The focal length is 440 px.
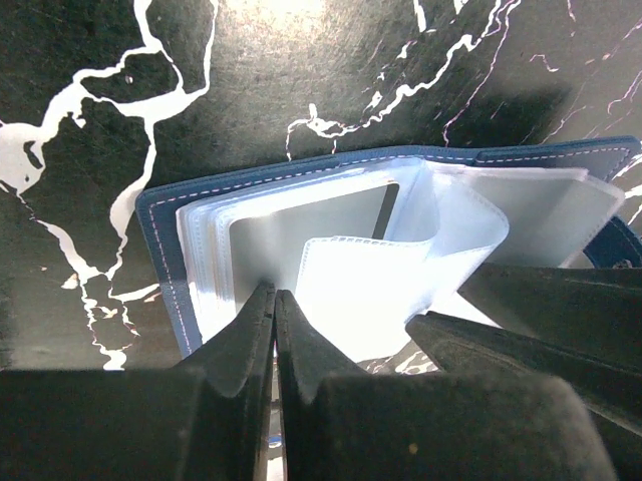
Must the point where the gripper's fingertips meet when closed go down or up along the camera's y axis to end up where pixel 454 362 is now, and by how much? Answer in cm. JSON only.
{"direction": "down", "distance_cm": 2.2}

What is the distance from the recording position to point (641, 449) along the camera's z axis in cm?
11.6

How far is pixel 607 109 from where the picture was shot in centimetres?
15.8

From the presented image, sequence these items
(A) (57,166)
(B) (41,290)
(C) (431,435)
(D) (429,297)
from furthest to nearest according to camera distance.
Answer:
(D) (429,297) → (B) (41,290) → (A) (57,166) → (C) (431,435)

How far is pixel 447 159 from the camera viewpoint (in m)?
0.135

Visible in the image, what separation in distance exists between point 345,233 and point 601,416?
0.082 m

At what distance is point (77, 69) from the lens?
0.083m

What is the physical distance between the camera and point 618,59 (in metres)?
0.139

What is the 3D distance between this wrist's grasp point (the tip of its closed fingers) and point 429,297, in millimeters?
57

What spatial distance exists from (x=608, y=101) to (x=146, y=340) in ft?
0.618

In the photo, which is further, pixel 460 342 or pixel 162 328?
pixel 162 328

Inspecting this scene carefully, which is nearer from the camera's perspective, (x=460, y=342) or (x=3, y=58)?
(x=3, y=58)

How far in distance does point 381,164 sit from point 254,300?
0.055 metres

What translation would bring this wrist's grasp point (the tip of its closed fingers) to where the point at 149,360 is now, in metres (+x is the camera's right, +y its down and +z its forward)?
(-0.058, 0.033, 0.034)

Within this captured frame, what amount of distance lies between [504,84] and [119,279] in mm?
131

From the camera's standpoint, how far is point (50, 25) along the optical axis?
0.075m

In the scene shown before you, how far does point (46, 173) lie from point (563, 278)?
0.157m

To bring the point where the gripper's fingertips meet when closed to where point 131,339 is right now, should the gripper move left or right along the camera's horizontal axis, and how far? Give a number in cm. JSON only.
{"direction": "left", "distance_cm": 5.9}

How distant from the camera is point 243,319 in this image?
0.109 metres

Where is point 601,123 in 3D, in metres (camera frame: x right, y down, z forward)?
(0.099, -0.041, 0.163)

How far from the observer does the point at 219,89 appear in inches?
3.86

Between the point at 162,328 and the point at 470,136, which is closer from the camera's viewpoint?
the point at 470,136

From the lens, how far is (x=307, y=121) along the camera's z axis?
115 mm

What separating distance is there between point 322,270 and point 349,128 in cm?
4.2

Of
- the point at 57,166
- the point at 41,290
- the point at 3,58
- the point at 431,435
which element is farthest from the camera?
the point at 41,290

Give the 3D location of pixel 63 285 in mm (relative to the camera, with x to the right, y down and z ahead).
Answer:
(-81, 14, 128)

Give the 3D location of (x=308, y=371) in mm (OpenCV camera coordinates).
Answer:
(-2, 24, 78)
